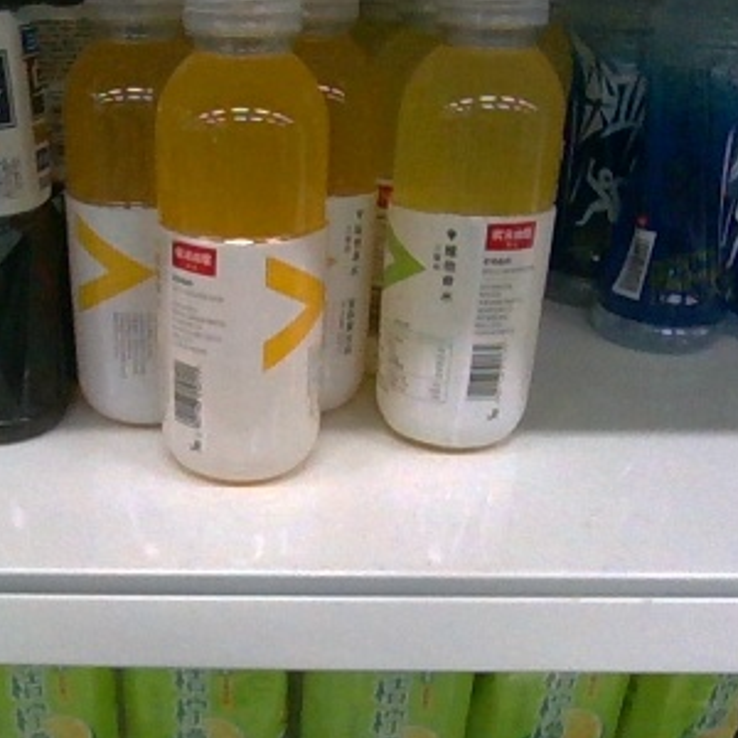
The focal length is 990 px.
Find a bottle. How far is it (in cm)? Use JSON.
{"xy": [242, 114], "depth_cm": 33.0}
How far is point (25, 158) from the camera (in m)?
0.377
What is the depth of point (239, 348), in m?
0.358
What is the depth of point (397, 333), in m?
0.401
